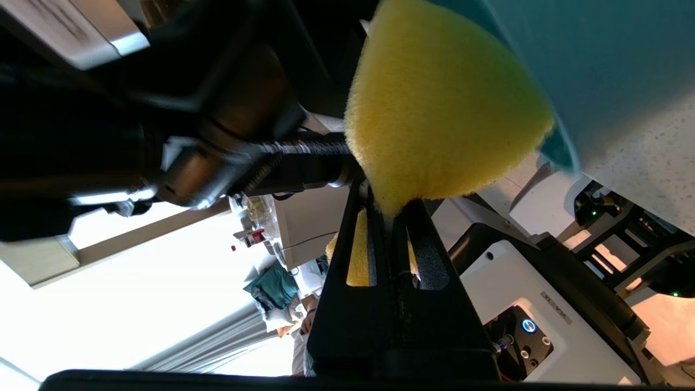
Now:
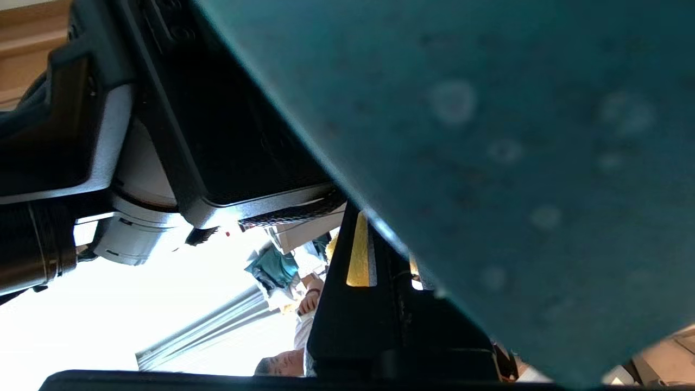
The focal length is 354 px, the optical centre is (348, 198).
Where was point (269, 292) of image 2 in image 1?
[267, 313]
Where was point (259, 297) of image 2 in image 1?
[256, 318]
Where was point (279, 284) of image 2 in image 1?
[278, 305]
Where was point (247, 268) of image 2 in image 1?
[246, 288]
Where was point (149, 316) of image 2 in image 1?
[144, 332]
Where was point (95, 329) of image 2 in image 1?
[89, 343]
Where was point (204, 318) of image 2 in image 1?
[200, 337]
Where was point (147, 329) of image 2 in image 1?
[141, 345]
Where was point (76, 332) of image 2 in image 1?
[69, 345]
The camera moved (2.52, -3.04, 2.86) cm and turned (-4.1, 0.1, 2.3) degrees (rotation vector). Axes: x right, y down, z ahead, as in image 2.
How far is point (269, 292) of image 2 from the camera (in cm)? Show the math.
In image 1: (267, 313)
Lens distortion: small
Corrected for the turn = (267, 313) rotated by (4.1, -0.1, -2.3) degrees = (272, 289)
Disparity in x = 272 - 269 = 3 px, too small to triangulate
Estimated depth ~ 396.5 cm
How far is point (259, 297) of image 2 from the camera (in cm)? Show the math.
In image 1: (256, 318)
Lens distortion: small
Corrected for the turn = (256, 318) rotated by (4.1, -0.1, -2.3) degrees = (262, 294)
Disparity in x = 262 - 259 = 3 px, too small to triangulate
Estimated depth ~ 403.3 cm
